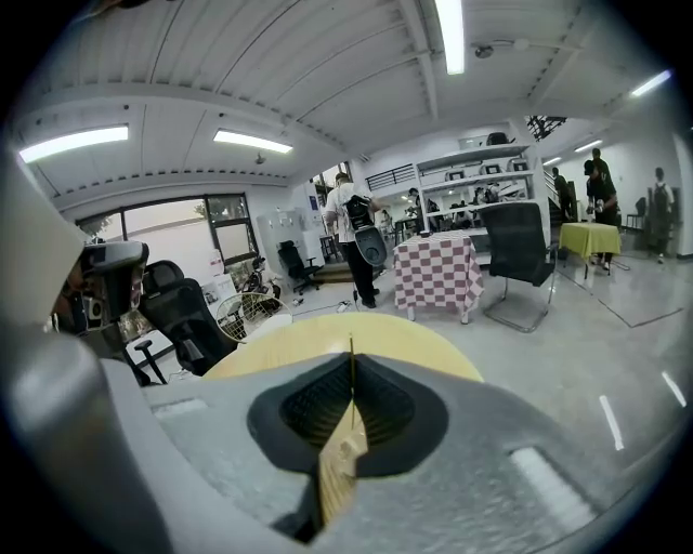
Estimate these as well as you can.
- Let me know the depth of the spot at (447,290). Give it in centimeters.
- 129.2 cm
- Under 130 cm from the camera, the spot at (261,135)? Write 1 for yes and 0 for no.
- 0
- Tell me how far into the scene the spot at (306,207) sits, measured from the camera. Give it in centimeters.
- 523.8 cm
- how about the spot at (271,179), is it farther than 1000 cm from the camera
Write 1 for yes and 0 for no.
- 0
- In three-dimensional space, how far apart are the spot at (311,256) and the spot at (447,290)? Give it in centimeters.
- 377.9 cm
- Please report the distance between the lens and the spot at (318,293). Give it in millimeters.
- 3339 mm
